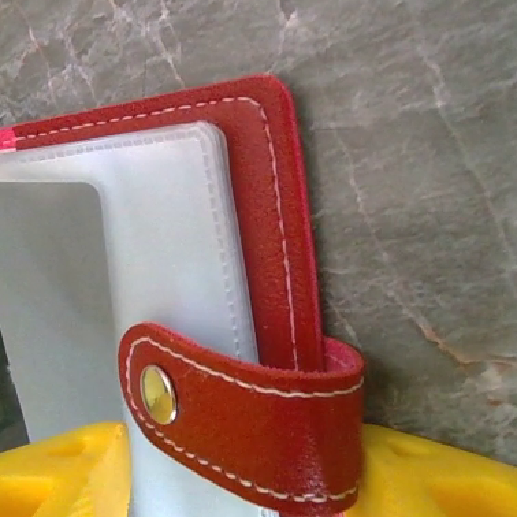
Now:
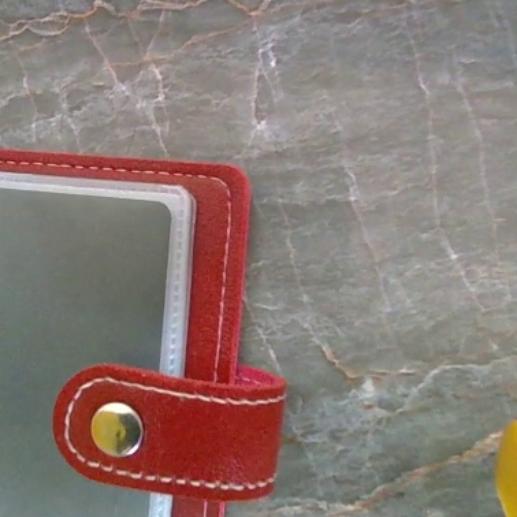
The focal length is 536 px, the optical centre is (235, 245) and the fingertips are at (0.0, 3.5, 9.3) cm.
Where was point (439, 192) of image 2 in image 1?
out of view
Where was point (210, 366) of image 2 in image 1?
[287, 340]
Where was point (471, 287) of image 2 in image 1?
out of view
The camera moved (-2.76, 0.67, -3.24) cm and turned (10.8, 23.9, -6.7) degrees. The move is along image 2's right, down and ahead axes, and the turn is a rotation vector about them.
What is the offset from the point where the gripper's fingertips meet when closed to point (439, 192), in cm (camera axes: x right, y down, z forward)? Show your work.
In image 1: out of view, so can't triangulate
Depth ≈ 11.0 cm
Right of the camera = (x - centre x) · depth / focal length = (439 - 235) · 11.0 / 536 = 4.2 cm
Down from the camera = (y - centre y) · depth / focal length = (192 - 245) · 11.0 / 536 = -1.1 cm
From the fingertips = (right, down, depth) - fingertips = (4.2, -1.1, 11.0) - (0.0, 3.5, 9.3) = (4.2, -4.6, 1.7) cm
Between the fingers? no
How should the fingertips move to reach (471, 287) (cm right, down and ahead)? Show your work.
In image 1: out of view, so can't triangulate
Depth ≈ 11.0 cm
Right of the camera = (x - centre x) · depth / focal length = (471 - 235) · 11.0 / 536 = 4.8 cm
Down from the camera = (y - centre y) · depth / focal length = (287 - 245) · 11.0 / 536 = 0.9 cm
From the fingertips = (right, down, depth) - fingertips = (4.8, 0.9, 11.0) - (0.0, 3.5, 9.3) = (4.8, -2.6, 1.7) cm
Between the fingers? no
